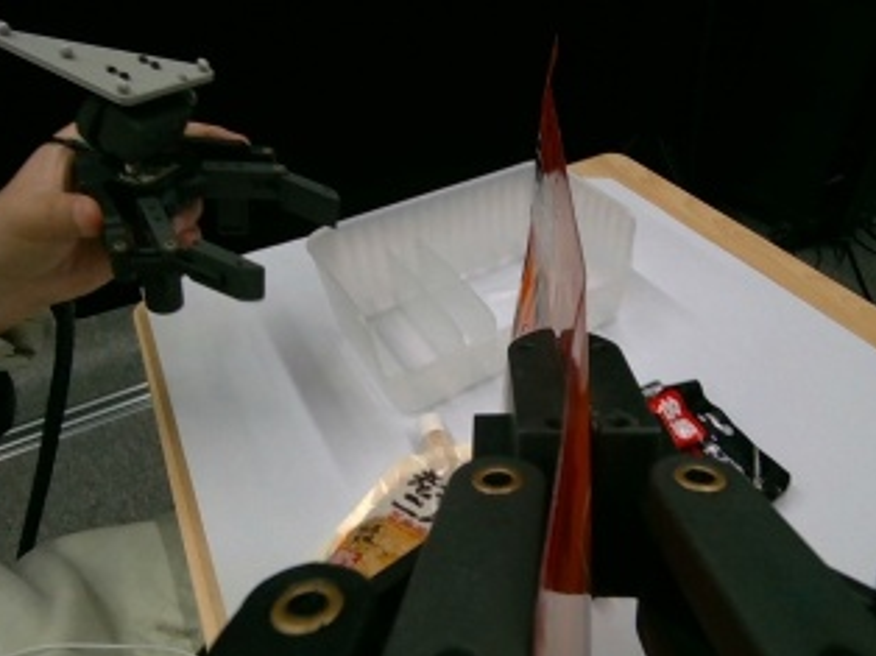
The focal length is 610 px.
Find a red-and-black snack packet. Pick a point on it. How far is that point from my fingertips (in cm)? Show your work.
Where the fingertips would meet: at (554, 370), depth ≈ 11.2 cm
Red-and-black snack packet: at (701, 431), depth ≈ 42.1 cm
Ahead = object depth - fingertip depth = 42.1 - 11.2 = 30.9 cm
Right of the fingertips ≈ 12.7 cm
Down from the fingertips ≈ 6.1 cm
Straight-line distance = √(ahead² + right² + down²) = √(30.9² + 12.7² + 6.1²) = 34.0 cm
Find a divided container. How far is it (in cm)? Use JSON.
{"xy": [419, 261], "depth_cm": 52.0}
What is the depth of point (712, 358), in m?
0.488
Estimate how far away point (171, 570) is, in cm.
42.2
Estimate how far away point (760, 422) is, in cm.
43.9
